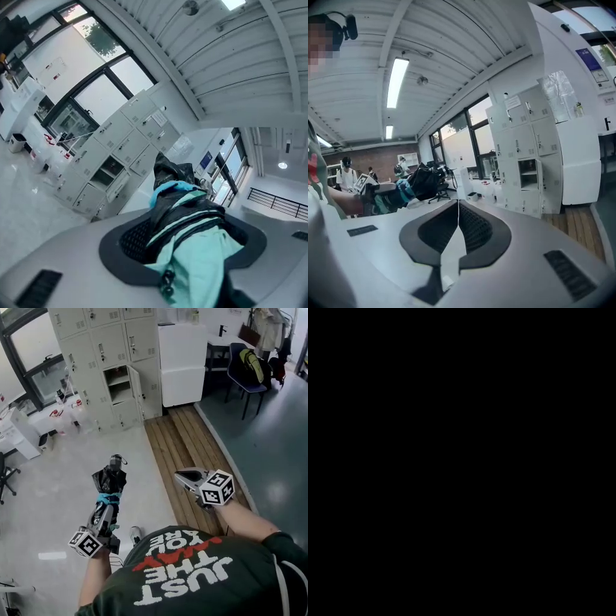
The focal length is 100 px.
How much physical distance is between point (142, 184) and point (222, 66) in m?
2.192

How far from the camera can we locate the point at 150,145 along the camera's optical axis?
1.503 metres

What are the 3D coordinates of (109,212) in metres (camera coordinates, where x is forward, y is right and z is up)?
(1.381, -0.666, -0.804)

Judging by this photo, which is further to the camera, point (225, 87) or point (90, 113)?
point (90, 113)

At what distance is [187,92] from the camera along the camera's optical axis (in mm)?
1962

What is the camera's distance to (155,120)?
1483 mm

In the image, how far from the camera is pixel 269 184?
12.153 feet

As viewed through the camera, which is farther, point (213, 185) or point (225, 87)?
point (213, 185)

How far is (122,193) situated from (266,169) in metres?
7.573

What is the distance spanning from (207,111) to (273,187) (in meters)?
6.410

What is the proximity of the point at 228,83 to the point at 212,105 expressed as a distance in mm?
616

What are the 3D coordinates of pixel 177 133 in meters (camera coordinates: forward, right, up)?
(1.637, 0.364, 0.332)

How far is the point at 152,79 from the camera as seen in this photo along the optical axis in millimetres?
2074

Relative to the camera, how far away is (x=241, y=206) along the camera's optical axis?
14.265ft

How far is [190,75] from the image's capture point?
5.628 feet

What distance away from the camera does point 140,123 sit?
4.629 feet

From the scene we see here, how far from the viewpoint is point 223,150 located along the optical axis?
10.774 feet

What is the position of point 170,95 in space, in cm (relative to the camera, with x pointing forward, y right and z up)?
(197.6, 30.3, 118.3)

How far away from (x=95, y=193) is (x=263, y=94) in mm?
2741

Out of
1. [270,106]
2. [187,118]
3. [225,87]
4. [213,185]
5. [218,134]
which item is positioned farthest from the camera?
[213,185]

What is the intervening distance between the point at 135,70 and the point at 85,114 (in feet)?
4.347

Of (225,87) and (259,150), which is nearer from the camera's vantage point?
(225,87)

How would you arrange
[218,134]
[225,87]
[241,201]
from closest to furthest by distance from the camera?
[225,87] → [218,134] → [241,201]
